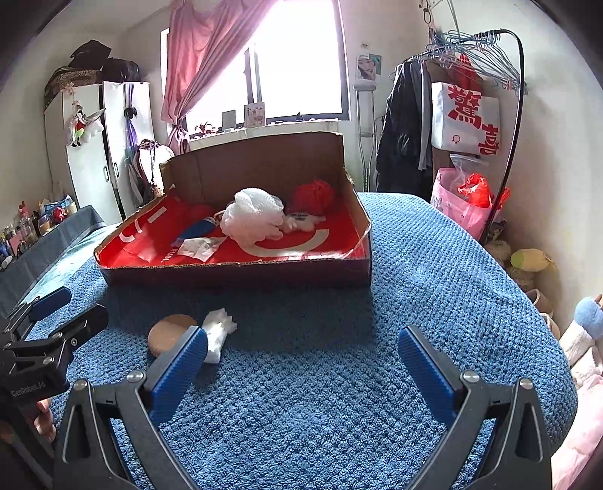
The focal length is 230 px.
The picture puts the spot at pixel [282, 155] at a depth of 0.391 meters.
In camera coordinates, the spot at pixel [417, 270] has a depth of 0.252 meters.
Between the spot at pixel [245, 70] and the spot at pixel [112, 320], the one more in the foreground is the spot at pixel [112, 320].
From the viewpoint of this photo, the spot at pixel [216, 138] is 1.770 meters away.
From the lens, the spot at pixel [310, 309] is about 0.211 meters away.
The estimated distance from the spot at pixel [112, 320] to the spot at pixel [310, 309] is 0.239 meters.
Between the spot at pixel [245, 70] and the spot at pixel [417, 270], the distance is 2.193 meters.
